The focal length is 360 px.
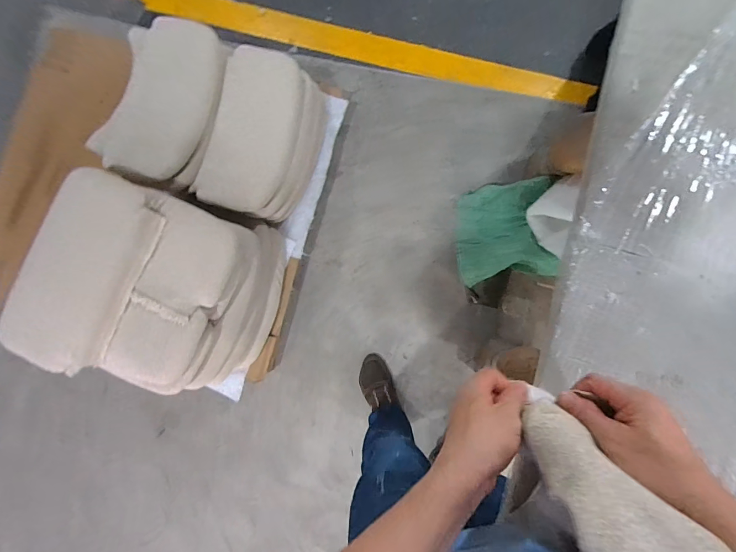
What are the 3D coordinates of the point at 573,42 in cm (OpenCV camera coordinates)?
(73.5, -83.4, 130.7)

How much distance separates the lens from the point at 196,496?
1237 mm

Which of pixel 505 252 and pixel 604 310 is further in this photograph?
pixel 505 252

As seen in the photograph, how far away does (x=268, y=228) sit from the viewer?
1.092 m

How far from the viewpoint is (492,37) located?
141.0 centimetres

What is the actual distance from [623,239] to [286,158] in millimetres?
816

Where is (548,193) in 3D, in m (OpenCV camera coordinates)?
(0.506, -0.230, 1.021)

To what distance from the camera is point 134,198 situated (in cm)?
83.4

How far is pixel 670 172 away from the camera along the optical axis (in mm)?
489

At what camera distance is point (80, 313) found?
0.809 meters

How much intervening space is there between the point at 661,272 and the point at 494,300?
77.8cm

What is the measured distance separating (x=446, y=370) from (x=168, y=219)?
93.1 cm

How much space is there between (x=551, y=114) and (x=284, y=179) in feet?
2.990

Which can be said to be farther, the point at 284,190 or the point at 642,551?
the point at 284,190

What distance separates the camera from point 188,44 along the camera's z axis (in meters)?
0.972

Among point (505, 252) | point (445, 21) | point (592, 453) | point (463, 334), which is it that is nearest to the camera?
point (592, 453)

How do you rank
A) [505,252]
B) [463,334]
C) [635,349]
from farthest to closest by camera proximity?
[463,334] > [505,252] > [635,349]

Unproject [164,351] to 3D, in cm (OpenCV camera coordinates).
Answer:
(-47.3, 17.6, 83.5)

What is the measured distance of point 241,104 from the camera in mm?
968

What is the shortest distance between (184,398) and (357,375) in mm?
638

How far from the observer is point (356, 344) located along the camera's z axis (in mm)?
1260

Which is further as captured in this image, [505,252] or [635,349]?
[505,252]

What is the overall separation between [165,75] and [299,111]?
36.0cm
